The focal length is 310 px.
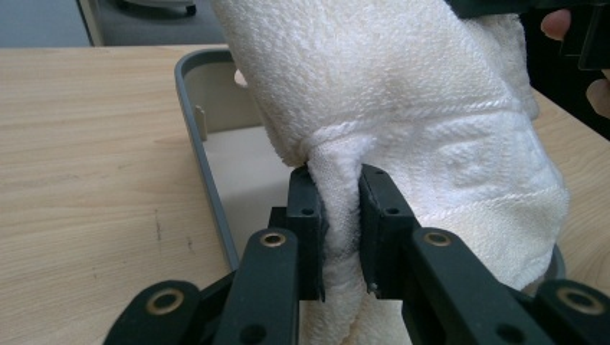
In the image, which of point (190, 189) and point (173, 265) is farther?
point (190, 189)

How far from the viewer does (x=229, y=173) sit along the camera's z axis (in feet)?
0.954

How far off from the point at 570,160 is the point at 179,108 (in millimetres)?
516

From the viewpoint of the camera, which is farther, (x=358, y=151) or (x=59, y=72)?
(x=59, y=72)

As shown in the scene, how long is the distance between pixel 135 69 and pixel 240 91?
0.528 ft

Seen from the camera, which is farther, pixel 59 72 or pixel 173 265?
pixel 59 72

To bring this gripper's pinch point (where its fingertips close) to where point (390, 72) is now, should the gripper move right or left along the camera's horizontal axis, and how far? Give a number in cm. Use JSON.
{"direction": "right", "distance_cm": 1.9}

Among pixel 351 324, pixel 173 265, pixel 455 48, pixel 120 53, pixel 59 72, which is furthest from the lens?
pixel 120 53

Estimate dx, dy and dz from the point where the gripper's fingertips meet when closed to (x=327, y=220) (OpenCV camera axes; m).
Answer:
(-0.003, 0.007, -0.021)

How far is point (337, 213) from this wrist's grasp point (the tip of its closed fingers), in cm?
2.2

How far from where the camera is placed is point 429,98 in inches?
4.43

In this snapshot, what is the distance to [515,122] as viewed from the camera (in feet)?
0.418

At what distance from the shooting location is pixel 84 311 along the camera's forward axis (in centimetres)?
19.7

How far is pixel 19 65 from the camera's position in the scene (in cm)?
33.5

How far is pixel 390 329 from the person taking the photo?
94 mm

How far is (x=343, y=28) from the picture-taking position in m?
0.095

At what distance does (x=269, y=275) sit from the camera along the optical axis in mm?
60

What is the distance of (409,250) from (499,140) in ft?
0.256

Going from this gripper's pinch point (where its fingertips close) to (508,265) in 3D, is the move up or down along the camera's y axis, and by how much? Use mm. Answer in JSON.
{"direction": "down", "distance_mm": 28}

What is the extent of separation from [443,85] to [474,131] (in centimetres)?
2.2

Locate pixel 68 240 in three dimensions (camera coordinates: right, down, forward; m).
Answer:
(-0.171, 0.049, 0.224)

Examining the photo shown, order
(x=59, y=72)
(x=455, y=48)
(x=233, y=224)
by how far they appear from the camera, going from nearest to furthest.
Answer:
(x=455, y=48)
(x=233, y=224)
(x=59, y=72)

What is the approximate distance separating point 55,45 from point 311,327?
1.448 metres

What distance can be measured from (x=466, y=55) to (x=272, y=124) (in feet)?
0.259

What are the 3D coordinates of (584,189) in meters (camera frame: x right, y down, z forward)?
(0.354, 0.021, 0.392)

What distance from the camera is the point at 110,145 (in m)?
0.287

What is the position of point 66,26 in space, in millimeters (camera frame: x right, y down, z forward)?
(-840, -516, 1092)
